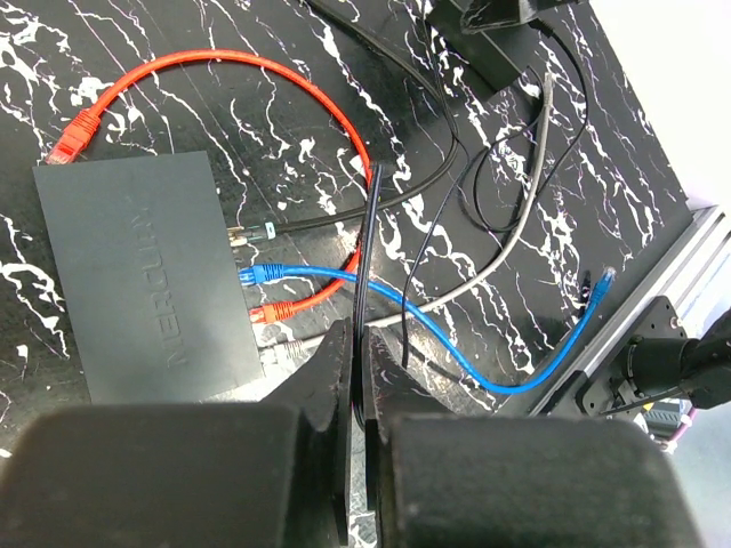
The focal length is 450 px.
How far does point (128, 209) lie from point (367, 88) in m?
0.227

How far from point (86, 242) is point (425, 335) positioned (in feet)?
0.847

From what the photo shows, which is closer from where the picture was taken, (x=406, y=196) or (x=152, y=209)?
(x=152, y=209)

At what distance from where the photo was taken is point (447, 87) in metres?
0.432

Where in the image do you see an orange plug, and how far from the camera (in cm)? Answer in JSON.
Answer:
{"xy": [265, 311], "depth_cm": 31.0}

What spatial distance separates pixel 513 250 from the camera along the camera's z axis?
0.443m

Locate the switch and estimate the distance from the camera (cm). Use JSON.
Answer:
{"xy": [143, 274], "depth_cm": 27.1}

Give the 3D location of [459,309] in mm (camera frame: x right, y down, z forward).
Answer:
(84, 29, 404)

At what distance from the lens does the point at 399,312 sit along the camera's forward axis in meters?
0.374

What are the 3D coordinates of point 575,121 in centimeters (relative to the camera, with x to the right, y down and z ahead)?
(24.1, -18.2, 51.3)

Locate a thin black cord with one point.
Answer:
(368, 251)

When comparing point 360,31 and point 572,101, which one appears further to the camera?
point 572,101

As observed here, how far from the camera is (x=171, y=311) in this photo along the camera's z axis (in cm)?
27.5

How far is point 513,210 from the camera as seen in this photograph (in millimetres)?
450

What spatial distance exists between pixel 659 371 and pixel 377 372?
45.4cm

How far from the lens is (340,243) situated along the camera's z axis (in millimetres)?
360

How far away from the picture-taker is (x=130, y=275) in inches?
10.53

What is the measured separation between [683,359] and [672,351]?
1.4 centimetres

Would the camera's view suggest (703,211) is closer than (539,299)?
No

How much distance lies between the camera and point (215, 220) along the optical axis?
0.294 meters

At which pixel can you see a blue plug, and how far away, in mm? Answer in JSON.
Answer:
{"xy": [265, 273], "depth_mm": 313}

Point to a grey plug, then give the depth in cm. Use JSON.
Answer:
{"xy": [291, 348], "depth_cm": 32.7}
